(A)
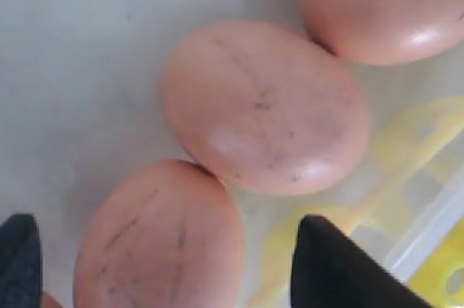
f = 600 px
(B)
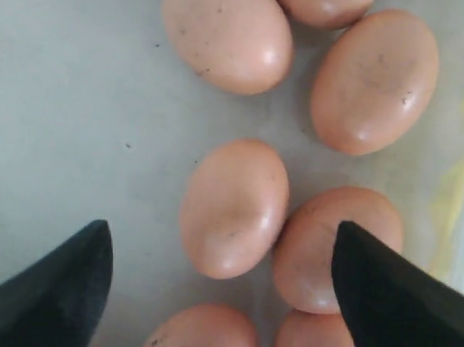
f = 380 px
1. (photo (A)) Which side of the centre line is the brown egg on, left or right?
Left.
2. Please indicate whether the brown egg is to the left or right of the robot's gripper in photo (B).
Right.
